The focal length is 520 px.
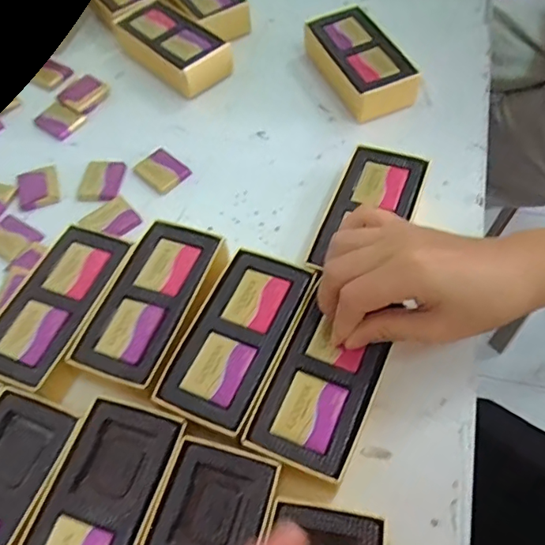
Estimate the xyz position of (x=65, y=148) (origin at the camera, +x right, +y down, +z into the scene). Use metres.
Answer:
(-0.179, -0.107, 0.452)

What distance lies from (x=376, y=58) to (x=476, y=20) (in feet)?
0.481

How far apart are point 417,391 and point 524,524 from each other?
178mm

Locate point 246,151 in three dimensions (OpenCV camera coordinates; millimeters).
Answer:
(-22, -102, 442)

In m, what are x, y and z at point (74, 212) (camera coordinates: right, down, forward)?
(-0.157, -0.048, 0.413)

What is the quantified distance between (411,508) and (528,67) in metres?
0.642

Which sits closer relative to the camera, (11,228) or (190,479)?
(190,479)

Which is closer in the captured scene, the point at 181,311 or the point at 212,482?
the point at 212,482

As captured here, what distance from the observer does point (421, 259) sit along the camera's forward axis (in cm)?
26.3

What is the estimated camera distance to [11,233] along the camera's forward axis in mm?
404

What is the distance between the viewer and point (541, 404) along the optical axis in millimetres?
1025

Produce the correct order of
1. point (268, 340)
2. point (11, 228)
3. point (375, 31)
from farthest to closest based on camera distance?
point (375, 31) → point (11, 228) → point (268, 340)

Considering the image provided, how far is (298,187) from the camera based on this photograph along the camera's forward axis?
1.362ft

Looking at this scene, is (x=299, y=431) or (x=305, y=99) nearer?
(x=299, y=431)

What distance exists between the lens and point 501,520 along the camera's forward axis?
39.9cm

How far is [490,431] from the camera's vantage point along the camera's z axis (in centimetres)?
49.0

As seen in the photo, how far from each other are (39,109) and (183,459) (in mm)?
367

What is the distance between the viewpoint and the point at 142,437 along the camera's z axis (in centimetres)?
28.3

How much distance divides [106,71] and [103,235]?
23.2cm

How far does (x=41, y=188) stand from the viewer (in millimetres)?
427

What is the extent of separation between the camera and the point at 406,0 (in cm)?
55.7

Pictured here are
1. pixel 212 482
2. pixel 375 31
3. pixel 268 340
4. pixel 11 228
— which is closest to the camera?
pixel 212 482

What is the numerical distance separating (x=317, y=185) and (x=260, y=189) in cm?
4.5
